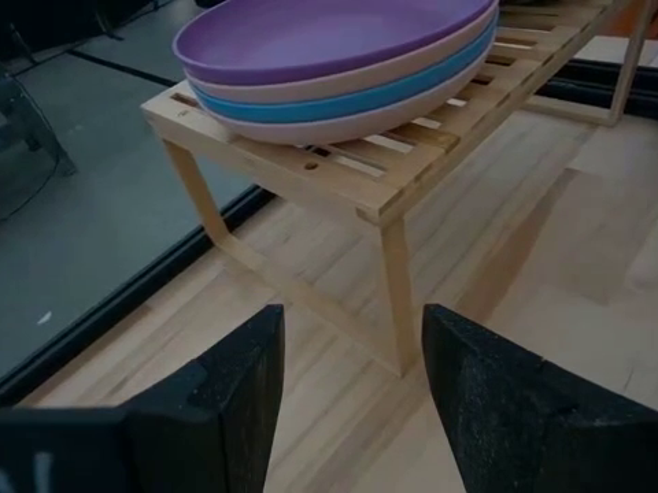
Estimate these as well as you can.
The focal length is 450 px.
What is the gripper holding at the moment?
The gripper isn't holding anything; its jaws are open and empty.
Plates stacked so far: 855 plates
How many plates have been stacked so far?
So far, 855 plates have been stacked.
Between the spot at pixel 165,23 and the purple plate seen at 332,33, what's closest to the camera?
the purple plate seen at 332,33
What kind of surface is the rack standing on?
A light wood-look floor
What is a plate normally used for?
A plate is normally used for serving or holding food.
